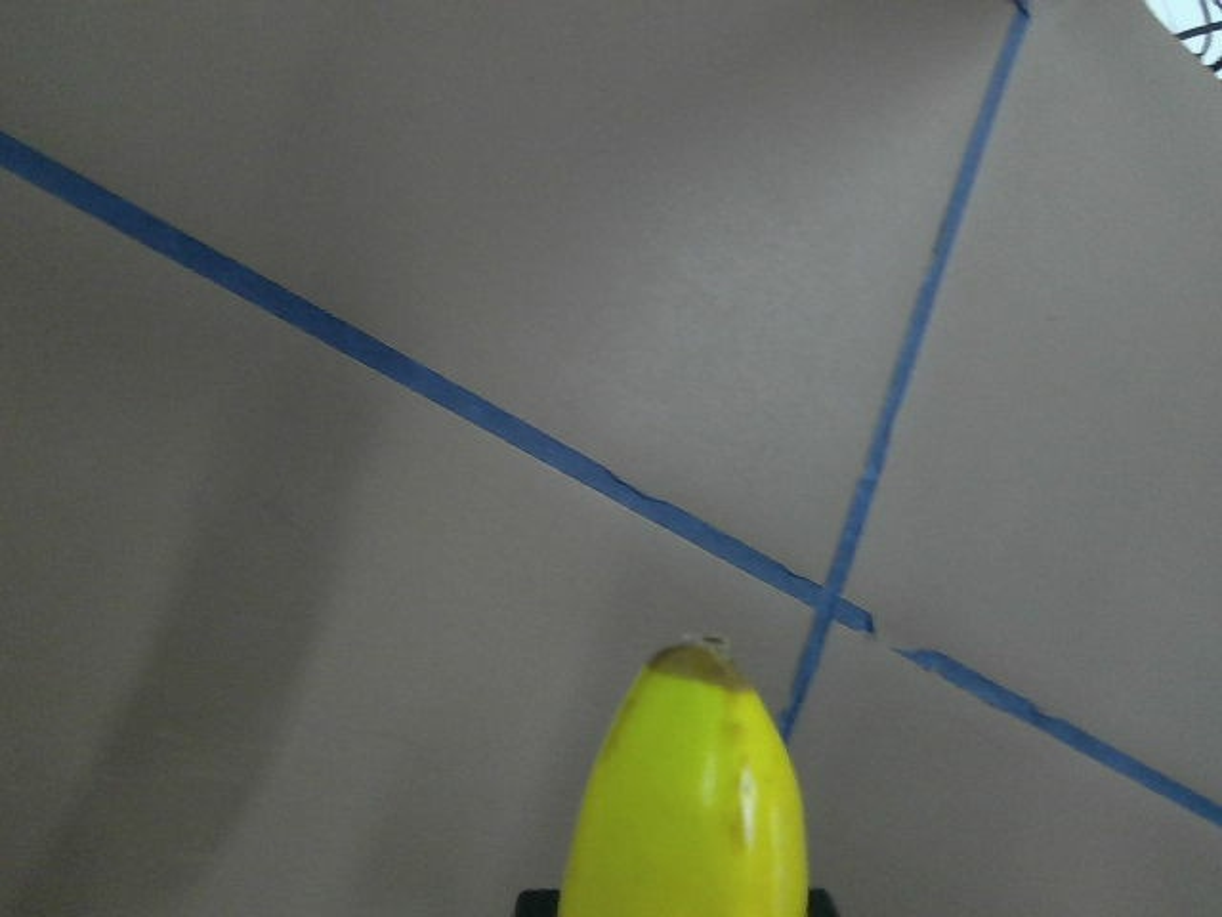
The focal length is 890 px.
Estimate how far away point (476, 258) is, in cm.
32.9
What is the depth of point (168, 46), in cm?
29.4
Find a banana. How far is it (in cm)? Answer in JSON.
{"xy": [690, 822], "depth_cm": 14.3}
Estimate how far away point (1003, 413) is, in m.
0.426
